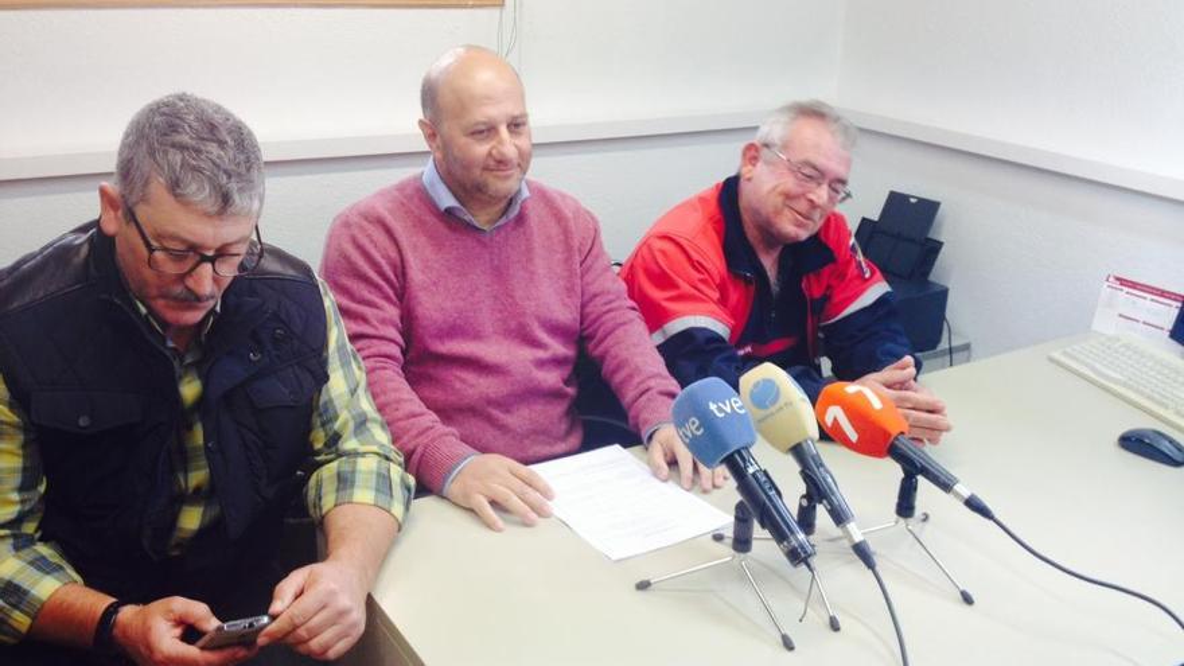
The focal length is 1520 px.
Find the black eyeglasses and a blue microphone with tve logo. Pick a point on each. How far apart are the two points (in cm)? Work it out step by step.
Black eyeglasses: at (197, 257), depth ≈ 167.5 cm
Blue microphone with tve logo: at (729, 447), depth ≈ 163.0 cm
Gap in the image plane ≈ 61.9 cm
Depth gap = 167.5 - 163.0 = 4.5 cm
Distance = √(gap in the image plane² + depth gap²) = √(61.9² + 4.5²) = 62.1 cm
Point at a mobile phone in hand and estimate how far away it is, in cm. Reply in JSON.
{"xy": [234, 633], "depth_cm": 159.4}
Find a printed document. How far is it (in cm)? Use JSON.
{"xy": [624, 503], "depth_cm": 187.8}
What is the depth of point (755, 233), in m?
2.512
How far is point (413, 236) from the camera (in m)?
2.201
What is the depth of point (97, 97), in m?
2.405
